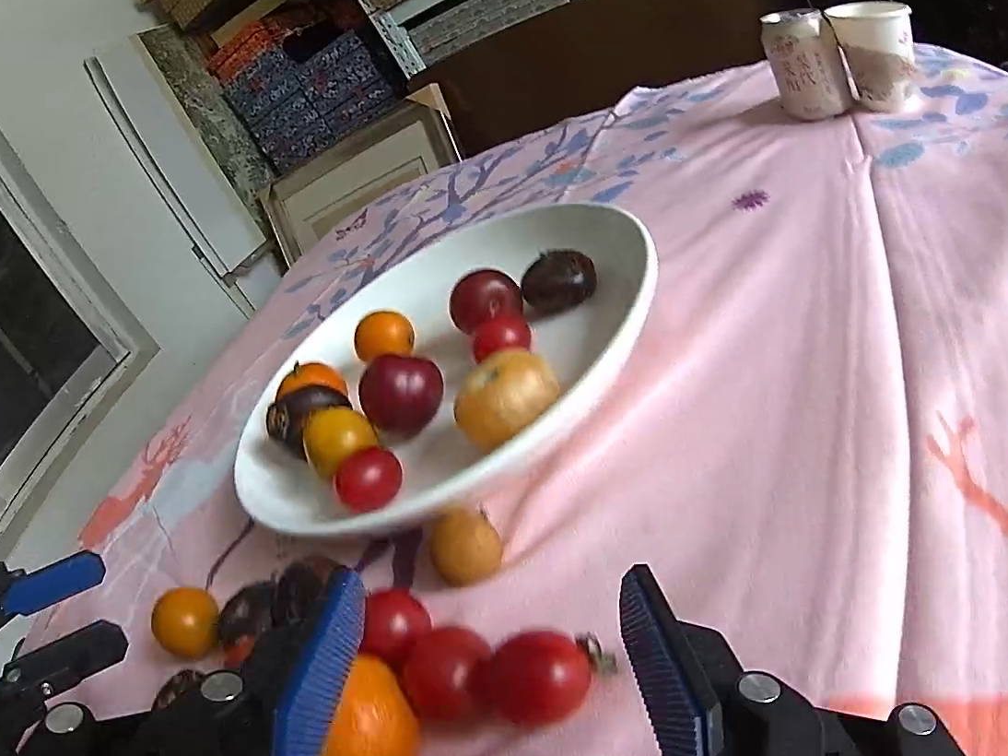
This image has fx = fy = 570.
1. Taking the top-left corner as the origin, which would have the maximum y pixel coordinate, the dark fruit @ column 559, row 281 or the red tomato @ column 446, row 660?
The red tomato
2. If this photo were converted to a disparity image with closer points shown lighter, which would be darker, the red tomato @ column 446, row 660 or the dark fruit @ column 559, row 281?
The dark fruit
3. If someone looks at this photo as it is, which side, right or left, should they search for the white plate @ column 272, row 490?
Left
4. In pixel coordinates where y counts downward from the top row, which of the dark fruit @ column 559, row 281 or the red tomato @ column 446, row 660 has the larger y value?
The red tomato
